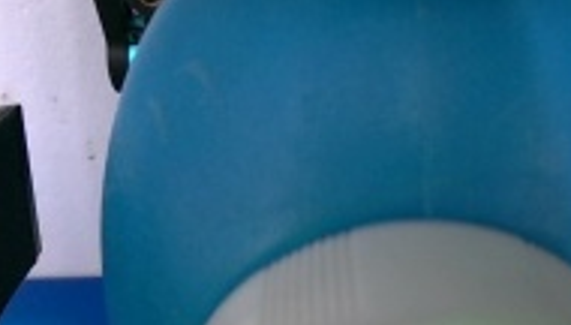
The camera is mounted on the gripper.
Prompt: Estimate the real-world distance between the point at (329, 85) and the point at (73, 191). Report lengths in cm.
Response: 26.6

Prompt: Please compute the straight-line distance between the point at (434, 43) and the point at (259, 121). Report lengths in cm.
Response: 1.8

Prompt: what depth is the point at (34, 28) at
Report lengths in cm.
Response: 27.6

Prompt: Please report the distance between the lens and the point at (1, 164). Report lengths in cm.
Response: 9.0

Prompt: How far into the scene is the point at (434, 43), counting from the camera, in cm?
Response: 6.1

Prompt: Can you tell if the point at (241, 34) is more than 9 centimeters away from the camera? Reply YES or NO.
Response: NO

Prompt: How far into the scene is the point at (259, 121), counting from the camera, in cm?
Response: 6.3

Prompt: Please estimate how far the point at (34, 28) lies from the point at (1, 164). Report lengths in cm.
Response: 20.7

